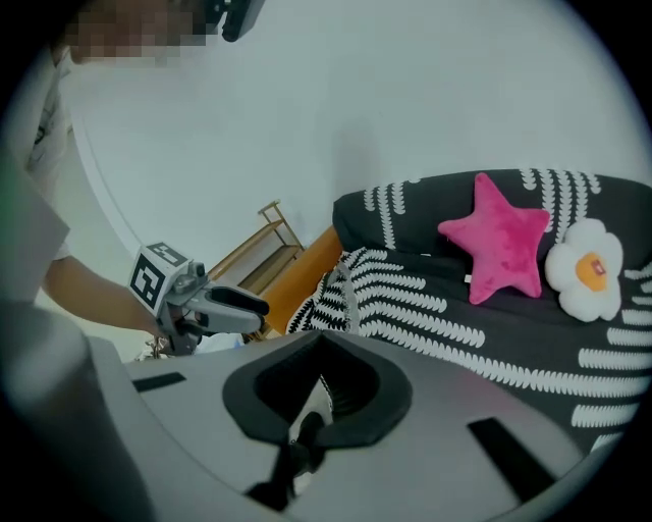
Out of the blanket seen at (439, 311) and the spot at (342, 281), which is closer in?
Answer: the blanket seen at (439, 311)
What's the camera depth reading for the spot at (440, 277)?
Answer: approx. 0.451 meters
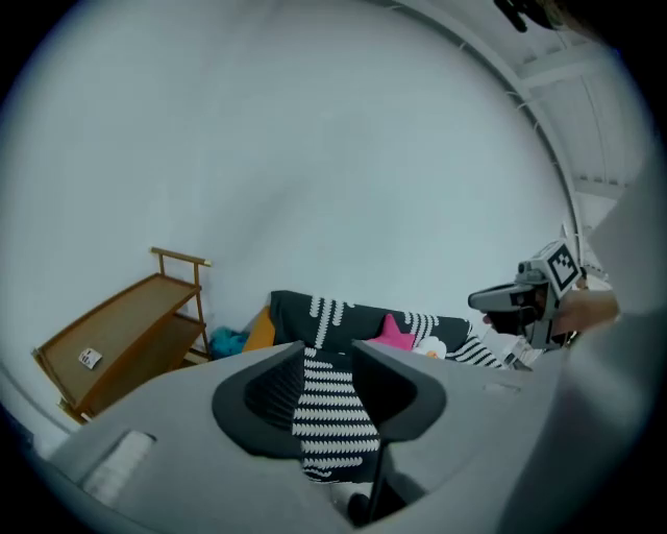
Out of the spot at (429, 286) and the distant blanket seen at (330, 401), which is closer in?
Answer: the distant blanket seen at (330, 401)
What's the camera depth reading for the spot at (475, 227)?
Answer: approx. 0.829 meters
